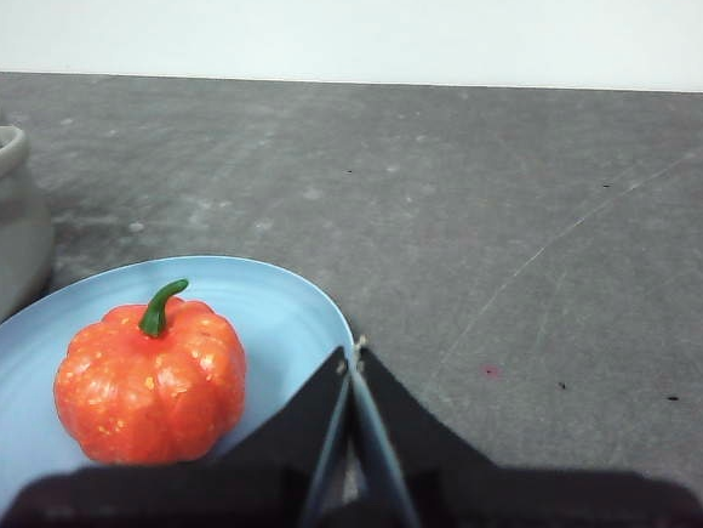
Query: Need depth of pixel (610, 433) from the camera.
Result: Close to 25.9 centimetres.
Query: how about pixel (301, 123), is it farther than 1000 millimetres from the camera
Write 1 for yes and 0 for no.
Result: 0
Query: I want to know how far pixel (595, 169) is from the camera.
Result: Maybe 49.1 centimetres.
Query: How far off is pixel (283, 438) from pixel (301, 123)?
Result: ~56.9 centimetres
